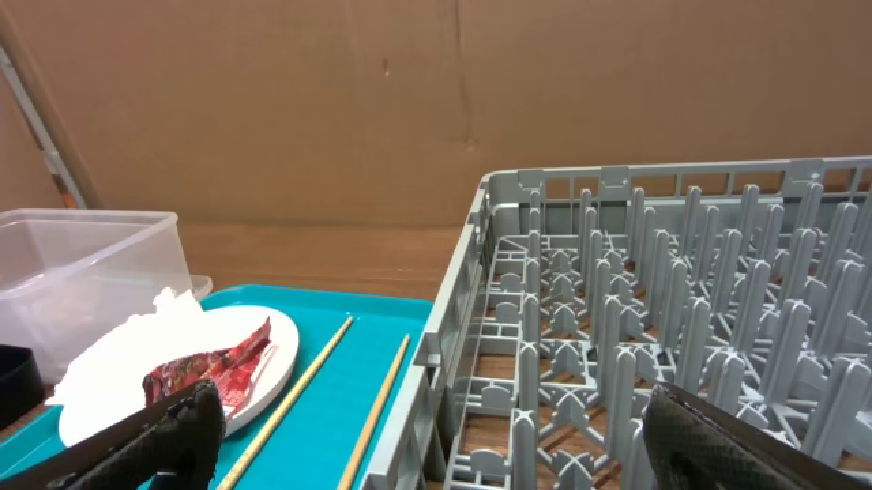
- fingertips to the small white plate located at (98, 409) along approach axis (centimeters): 18.7
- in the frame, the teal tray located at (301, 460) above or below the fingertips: below
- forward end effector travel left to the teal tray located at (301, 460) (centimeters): 14.1
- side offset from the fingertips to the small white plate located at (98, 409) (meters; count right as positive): -0.266
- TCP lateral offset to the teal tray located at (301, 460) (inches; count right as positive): -3.6
